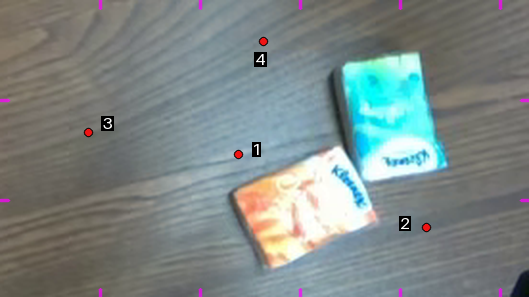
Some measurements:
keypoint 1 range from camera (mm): 421
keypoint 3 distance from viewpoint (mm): 410
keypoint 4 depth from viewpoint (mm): 429
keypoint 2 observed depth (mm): 432
